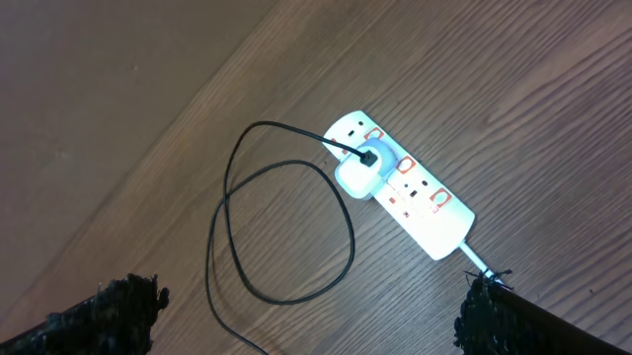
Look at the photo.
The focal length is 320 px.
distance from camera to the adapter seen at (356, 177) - 0.360 m
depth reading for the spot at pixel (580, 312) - 0.301 m
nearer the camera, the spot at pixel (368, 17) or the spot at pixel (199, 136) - the spot at pixel (368, 17)
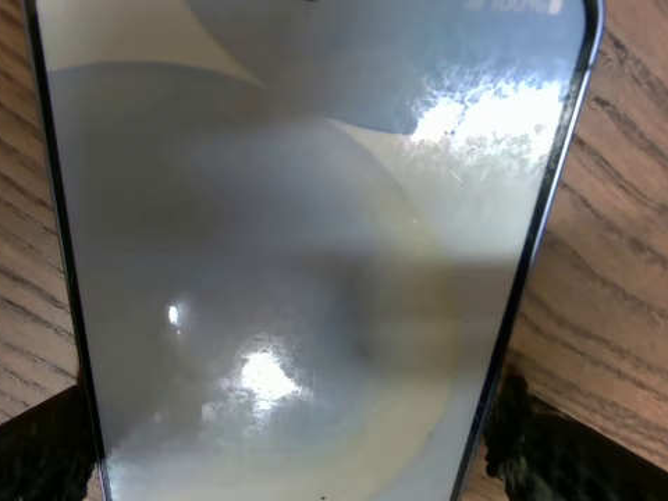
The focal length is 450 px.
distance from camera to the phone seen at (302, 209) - 0.074 m
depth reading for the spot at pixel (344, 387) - 0.087 m
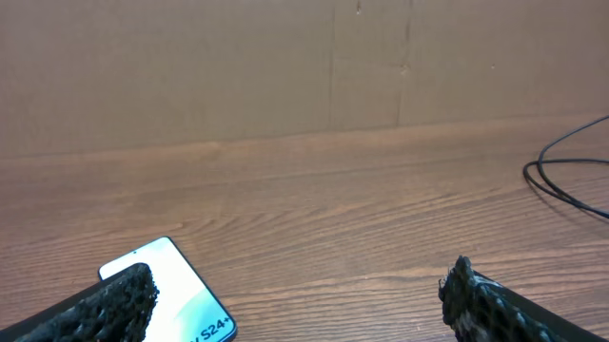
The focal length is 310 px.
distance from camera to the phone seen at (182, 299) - 0.277 m
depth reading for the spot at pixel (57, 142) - 0.557 m
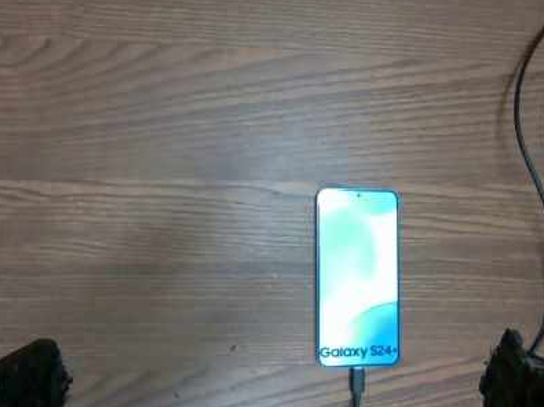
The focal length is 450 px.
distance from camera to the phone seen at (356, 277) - 0.396 m
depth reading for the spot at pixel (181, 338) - 0.384 m
